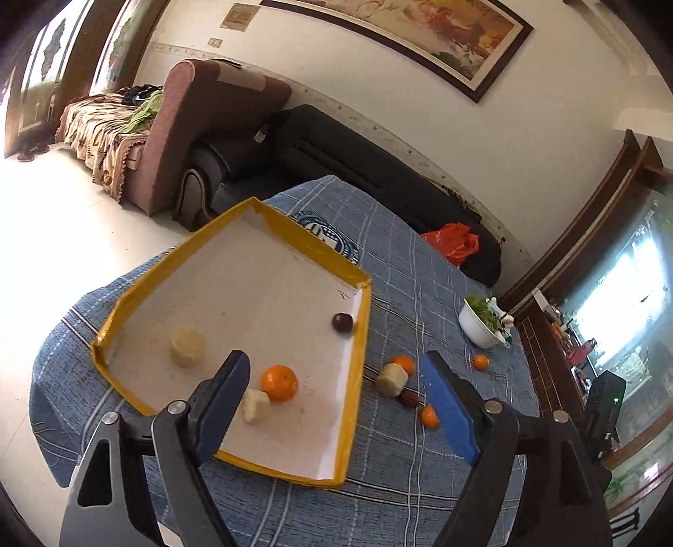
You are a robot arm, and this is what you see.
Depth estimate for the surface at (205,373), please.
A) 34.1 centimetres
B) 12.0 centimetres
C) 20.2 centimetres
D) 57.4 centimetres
C) 20.2 centimetres
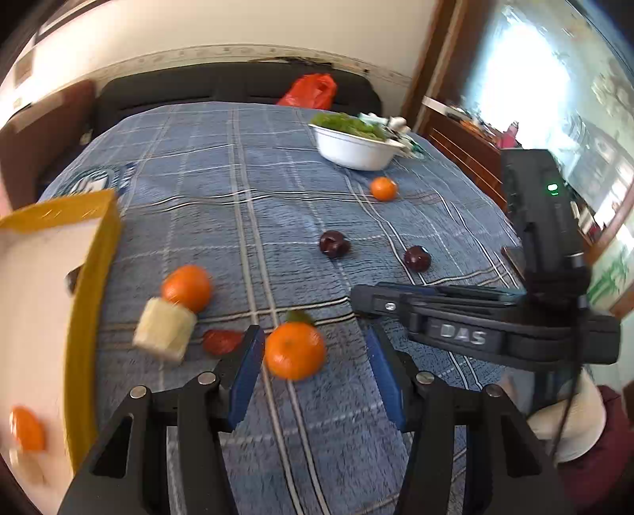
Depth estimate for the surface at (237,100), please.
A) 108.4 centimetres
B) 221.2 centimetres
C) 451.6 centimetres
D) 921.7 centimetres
A) 108.4 centimetres
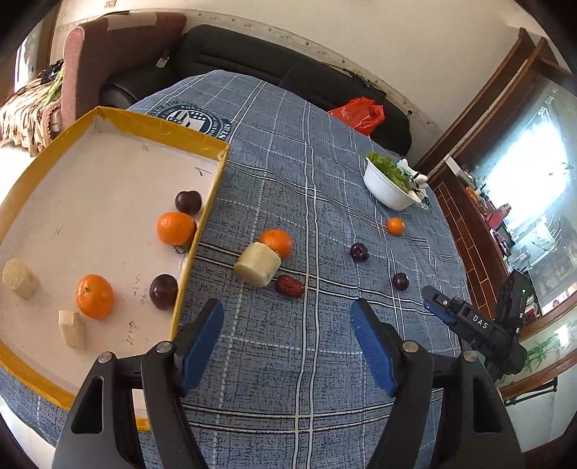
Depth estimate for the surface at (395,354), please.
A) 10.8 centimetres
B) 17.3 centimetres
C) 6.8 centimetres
C) 6.8 centimetres
